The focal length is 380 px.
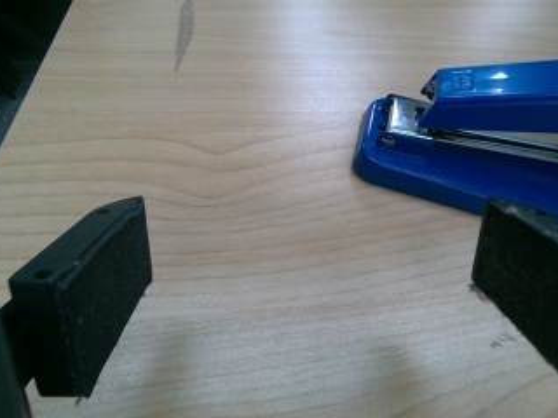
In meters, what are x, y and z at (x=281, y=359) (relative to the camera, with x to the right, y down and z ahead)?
(0.001, 0.044, 0.111)

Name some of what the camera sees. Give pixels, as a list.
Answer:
- stapler [513, 138]

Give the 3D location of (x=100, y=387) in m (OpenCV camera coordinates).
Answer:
(-0.049, 0.049, 0.103)

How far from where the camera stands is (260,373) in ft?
0.35

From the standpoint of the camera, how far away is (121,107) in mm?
178

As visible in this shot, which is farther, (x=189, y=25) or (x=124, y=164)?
(x=189, y=25)

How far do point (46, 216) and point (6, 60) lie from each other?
1.38 metres

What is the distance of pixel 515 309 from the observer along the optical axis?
8.0 centimetres

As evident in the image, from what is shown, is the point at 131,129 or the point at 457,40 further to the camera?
the point at 457,40

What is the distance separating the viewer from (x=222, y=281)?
125mm

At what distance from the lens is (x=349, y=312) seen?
121 mm

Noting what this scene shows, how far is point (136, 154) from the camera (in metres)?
0.16

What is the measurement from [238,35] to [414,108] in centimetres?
12.2

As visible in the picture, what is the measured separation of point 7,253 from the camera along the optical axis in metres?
0.13

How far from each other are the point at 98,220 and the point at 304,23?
0.687 ft

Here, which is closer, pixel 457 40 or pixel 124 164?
pixel 124 164

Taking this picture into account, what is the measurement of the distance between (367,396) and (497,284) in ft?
0.16

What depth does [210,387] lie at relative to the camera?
0.343ft
